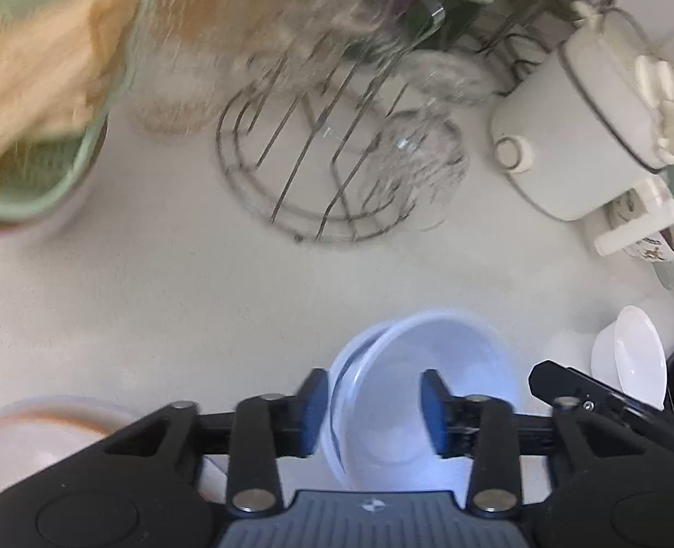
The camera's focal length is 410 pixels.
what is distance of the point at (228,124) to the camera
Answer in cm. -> About 29.4 cm.
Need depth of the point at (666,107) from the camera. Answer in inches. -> About 13.1 in.
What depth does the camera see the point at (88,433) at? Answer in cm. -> About 15.0 cm.
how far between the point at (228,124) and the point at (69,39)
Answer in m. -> About 0.187 m.
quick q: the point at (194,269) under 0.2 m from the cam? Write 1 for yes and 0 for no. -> 0
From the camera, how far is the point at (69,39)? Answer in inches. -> About 4.3 in.
